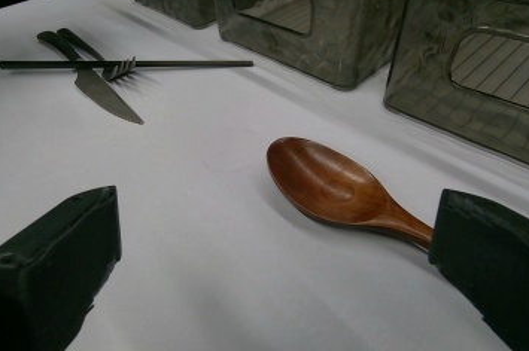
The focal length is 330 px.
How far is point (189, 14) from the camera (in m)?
0.325
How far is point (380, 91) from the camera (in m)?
0.224
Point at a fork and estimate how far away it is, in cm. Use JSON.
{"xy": [121, 70], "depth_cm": 28.0}
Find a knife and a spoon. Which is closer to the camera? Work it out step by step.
Knife: pixel (91, 84), depth ≈ 27.7 cm
Spoon: pixel (330, 186), depth ≈ 15.8 cm
Compare the depths: 15.8 < 27.7
Closer: spoon
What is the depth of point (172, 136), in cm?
21.8
